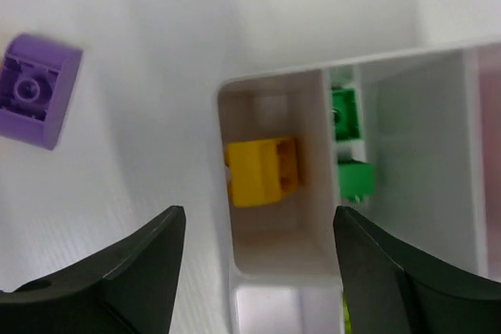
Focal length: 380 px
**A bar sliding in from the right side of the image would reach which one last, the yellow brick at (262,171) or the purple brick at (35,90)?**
The purple brick

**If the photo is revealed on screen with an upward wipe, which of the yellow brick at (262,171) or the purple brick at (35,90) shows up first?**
The yellow brick

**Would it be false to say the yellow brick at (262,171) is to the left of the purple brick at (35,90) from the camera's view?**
Yes

